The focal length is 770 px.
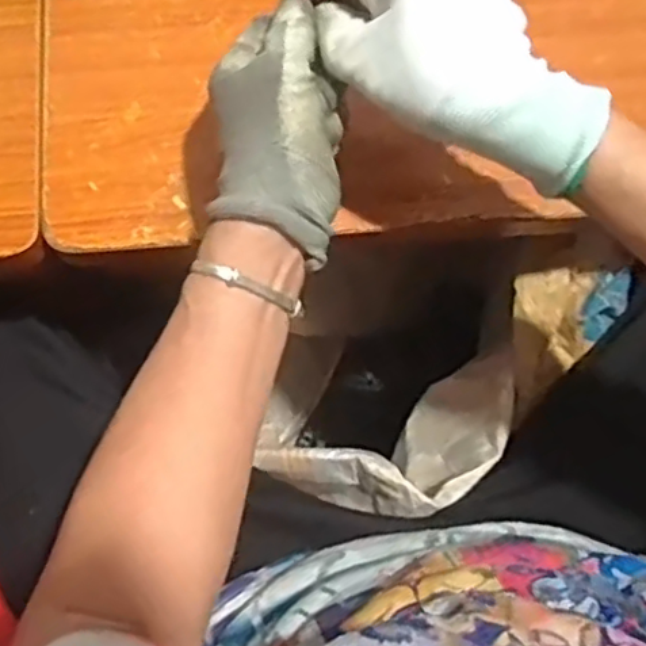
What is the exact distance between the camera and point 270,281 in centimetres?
36.9

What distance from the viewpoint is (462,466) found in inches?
22.07

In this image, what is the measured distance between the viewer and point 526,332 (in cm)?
57.1

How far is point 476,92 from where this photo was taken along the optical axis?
0.35m

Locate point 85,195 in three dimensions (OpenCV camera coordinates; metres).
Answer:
(-0.143, -0.077, 0.439)

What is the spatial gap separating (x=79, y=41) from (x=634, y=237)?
0.34 m

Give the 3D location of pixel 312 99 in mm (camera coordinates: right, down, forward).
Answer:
(-6, -109, 366)

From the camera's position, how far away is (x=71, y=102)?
45.1cm

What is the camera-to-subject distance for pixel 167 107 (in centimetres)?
45.8

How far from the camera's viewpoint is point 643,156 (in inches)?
13.44

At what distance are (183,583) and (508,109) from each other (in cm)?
25.2

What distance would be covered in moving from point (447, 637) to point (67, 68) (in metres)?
0.37

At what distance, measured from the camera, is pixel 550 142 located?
13.45 inches

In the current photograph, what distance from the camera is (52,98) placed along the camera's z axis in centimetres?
45.0

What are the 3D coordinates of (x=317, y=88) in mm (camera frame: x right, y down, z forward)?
(-4, -116, 372)

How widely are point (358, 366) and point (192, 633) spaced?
54.7cm
